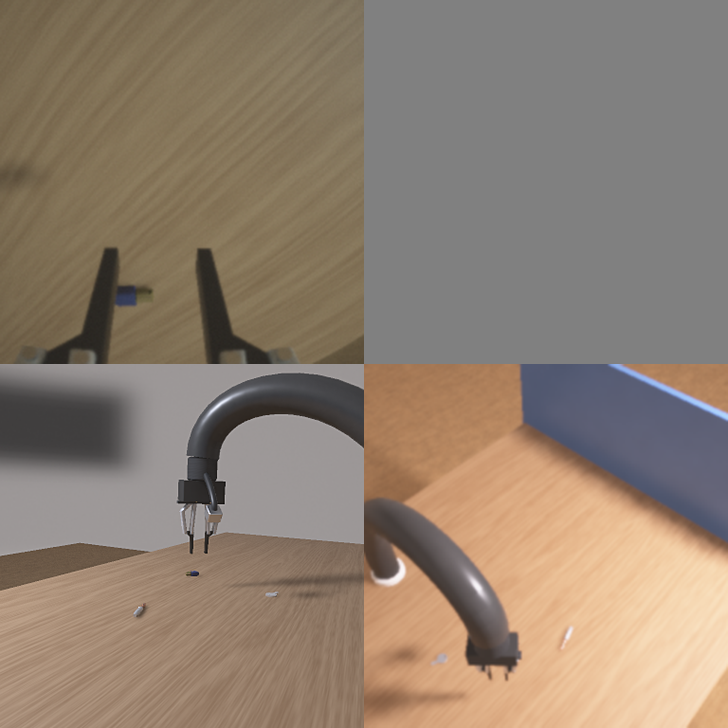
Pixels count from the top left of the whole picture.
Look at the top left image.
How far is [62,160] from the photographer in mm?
194

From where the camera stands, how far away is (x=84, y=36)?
156 millimetres

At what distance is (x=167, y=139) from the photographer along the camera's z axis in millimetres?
192

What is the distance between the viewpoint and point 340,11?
0.153 m

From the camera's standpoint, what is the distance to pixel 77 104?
176 mm

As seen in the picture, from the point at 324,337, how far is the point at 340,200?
0.702 feet

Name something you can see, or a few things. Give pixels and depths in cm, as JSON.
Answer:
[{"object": "plug", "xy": [133, 295], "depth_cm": 24.7}]

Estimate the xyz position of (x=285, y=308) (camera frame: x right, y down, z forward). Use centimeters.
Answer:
(10.5, 12.6, 29.0)

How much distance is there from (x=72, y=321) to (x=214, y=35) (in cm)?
28.3

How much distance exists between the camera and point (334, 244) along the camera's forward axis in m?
0.248

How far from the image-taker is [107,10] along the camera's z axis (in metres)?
0.150

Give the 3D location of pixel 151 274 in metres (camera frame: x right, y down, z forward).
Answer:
(-0.025, 0.076, 0.252)

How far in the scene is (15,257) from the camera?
0.237m
